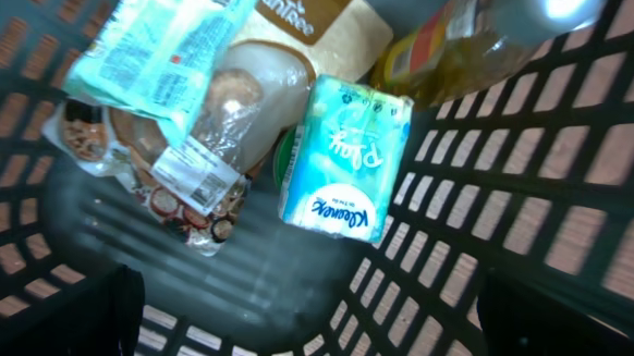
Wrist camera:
> If the teal packet at (x=144, y=69) were nudged slightly to the left from the camera's view, would the teal packet at (x=144, y=69) and the bottle at (x=521, y=3) end up further apart or closer together?
Further apart.
> Judged from the camera's view, is the sentence 'the bottle at (x=521, y=3) is not on the gripper's right' true or false?
False.
> Is it true that the teal packet at (x=144, y=69) is closer to the camera than the bottle at (x=521, y=3)?
No.
> To slide the teal packet at (x=144, y=69) to the horizontal centre of the photo, which way should it move, left or right?
Right.
